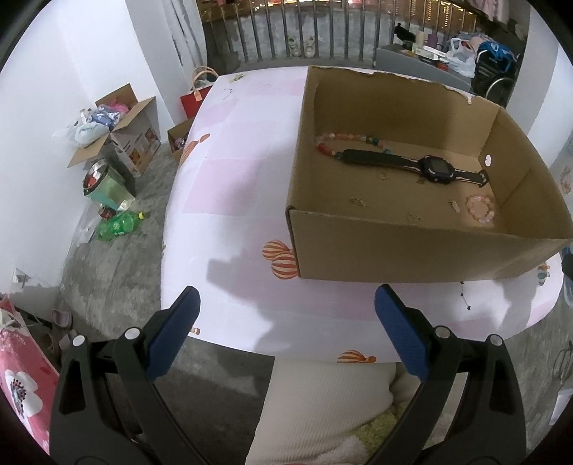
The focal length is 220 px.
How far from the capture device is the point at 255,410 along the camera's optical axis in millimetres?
494

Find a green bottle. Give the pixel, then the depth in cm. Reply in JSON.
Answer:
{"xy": [118, 224], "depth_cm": 79.0}

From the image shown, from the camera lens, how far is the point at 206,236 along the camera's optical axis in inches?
9.54

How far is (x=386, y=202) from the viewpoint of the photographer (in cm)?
23.9

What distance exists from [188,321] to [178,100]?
4.480ft

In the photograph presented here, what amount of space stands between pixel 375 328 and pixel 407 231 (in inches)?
4.59

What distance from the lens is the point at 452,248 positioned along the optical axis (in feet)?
0.37

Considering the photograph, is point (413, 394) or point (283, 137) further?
point (283, 137)

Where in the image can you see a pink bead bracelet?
(481, 211)

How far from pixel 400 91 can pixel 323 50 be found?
85.67 inches

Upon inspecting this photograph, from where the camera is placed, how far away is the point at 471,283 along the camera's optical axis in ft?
0.58

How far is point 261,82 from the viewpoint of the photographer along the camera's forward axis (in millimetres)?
438

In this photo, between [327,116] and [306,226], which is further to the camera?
[327,116]

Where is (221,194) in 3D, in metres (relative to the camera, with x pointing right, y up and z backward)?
(-0.085, 0.044, -0.271)

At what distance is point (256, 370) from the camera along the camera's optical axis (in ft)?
1.85

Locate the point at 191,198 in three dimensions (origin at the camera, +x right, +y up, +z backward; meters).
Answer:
(-0.131, 0.040, -0.276)

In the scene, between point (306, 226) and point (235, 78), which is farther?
point (235, 78)

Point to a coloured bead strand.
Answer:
[343,138]

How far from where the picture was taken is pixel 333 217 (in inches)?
4.20

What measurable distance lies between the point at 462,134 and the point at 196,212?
40.7 cm

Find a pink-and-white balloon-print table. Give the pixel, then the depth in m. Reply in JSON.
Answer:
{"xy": [232, 179], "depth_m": 0.280}

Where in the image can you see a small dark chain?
(465, 300)

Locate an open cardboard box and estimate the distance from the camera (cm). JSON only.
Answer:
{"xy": [394, 250], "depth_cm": 12.8}
